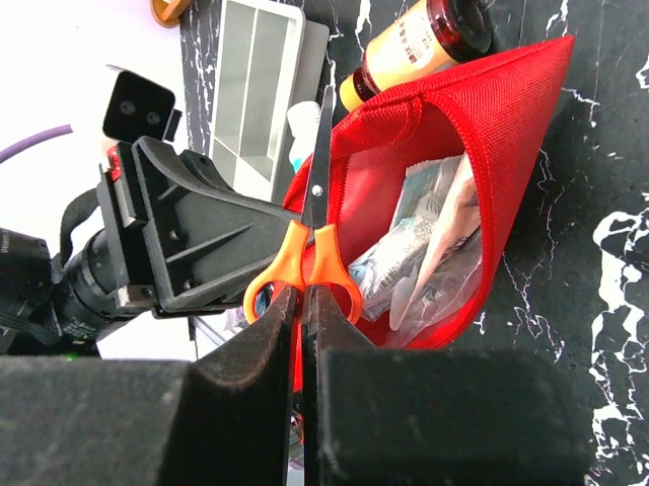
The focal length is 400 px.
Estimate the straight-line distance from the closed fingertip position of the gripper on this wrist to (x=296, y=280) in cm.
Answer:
1.5

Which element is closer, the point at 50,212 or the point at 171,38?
the point at 50,212

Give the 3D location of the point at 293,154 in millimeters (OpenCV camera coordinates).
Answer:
(-26, -75, 325)

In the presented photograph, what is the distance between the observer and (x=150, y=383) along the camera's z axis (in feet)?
0.103

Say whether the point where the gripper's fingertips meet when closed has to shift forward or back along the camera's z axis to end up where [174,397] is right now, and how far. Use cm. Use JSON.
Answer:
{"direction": "back", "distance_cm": 11.7}

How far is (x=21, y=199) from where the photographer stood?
1.707ft

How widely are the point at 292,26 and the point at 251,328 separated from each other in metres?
0.352

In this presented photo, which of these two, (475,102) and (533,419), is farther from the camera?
(475,102)

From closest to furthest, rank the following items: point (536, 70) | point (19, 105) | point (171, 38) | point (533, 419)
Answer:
point (533, 419)
point (536, 70)
point (19, 105)
point (171, 38)

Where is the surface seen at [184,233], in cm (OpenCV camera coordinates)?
(-7.6, -0.7, 21.6)

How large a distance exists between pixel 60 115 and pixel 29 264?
0.403 meters

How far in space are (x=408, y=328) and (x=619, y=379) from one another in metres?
0.117

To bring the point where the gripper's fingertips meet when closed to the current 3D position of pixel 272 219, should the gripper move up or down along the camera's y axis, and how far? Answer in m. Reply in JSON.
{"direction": "up", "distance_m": 0.030}

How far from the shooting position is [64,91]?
528 millimetres

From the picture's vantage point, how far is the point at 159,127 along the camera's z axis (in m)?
0.266

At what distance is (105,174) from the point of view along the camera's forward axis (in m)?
0.219

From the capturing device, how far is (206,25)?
20.01 inches

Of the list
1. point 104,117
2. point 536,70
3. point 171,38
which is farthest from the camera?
point 171,38

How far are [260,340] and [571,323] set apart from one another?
202 millimetres

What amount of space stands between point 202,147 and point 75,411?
1.939 ft

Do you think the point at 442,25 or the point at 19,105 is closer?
the point at 442,25

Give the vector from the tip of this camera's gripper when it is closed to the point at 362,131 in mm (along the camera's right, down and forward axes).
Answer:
(23, -63, 9)

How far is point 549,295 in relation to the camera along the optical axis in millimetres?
227

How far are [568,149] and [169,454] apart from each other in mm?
235

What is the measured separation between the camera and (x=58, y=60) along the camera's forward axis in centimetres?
51.7

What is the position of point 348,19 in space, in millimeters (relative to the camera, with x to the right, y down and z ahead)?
(18, -181, 315)

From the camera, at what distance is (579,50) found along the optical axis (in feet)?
0.646
